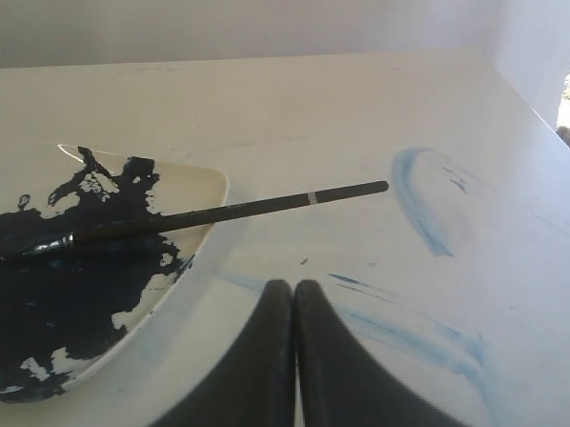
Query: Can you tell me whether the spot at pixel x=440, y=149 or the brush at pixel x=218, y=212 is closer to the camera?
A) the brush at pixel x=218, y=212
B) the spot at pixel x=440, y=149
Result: A
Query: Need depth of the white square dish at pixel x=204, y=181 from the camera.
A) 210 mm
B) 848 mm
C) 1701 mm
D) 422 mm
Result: D
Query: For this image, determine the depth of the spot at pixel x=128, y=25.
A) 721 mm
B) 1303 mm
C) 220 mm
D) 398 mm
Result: A
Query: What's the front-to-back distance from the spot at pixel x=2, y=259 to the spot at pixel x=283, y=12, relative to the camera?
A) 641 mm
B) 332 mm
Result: B
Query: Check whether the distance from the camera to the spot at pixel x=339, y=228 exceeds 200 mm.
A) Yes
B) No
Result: A
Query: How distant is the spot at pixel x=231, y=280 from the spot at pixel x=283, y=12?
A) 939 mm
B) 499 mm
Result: B
